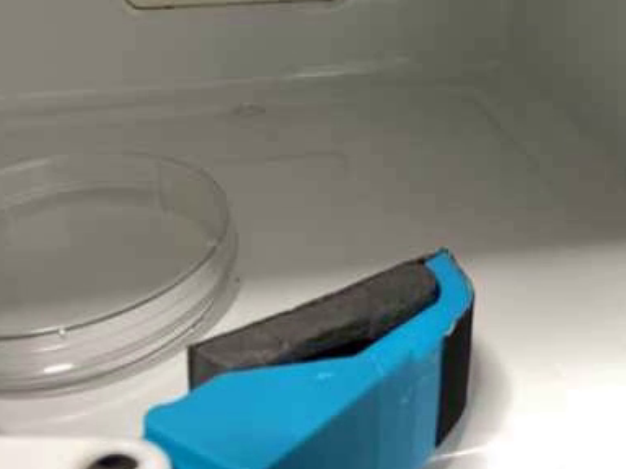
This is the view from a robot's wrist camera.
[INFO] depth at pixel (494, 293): 7.4 inches
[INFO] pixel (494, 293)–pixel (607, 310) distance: 1.1 inches
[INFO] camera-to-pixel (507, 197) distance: 8.9 inches
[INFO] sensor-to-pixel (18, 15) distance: 11.9 inches
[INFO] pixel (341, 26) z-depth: 12.4 inches
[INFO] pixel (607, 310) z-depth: 7.1 inches
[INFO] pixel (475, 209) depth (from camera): 8.7 inches
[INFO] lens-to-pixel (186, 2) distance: 12.0 inches
